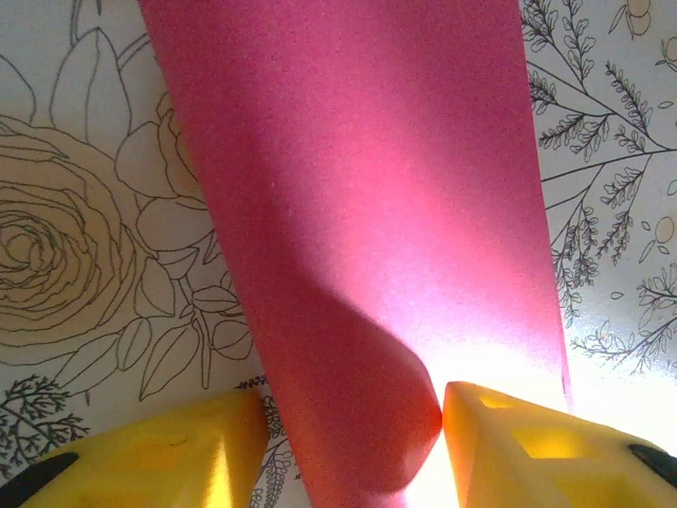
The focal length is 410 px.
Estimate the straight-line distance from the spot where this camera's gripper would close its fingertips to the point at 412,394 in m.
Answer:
0.016

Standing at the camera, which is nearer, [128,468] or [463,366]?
[128,468]

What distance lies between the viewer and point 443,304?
100mm

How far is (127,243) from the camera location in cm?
7.9

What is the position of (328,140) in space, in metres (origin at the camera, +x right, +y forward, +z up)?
(-0.003, 0.083, 0.023)

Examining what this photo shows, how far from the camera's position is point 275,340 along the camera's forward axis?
0.285 ft

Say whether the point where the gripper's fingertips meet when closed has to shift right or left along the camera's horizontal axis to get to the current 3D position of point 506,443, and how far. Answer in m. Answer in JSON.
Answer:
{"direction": "right", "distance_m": 0.024}

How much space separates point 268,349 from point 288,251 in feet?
0.072

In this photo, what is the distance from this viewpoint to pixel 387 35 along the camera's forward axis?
86 millimetres

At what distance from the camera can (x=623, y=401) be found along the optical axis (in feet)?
0.457

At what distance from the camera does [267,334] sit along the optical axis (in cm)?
8.7

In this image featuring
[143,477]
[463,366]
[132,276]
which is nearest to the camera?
[143,477]

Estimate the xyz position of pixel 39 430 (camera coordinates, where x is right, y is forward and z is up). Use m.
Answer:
(-0.058, 0.078, -0.034)

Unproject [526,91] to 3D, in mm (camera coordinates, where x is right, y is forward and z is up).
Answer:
(47, 104, 42)

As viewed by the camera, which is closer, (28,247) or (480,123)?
(28,247)

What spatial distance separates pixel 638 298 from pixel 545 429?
9.0 centimetres

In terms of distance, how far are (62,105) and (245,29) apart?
35 mm

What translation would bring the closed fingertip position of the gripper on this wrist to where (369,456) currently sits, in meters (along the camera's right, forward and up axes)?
(0.005, 0.003, -0.013)

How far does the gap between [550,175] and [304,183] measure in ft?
0.238

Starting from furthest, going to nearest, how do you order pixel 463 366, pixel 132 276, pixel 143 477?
pixel 463 366 → pixel 132 276 → pixel 143 477

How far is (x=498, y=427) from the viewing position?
0.228ft

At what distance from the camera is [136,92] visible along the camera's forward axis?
0.248 ft

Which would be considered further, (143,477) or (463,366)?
(463,366)

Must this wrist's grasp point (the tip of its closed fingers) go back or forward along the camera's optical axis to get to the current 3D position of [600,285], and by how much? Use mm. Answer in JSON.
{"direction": "forward", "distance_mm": 33}

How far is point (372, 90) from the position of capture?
86mm

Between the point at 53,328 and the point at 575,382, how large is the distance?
14.1 centimetres

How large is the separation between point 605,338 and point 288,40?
0.128 meters
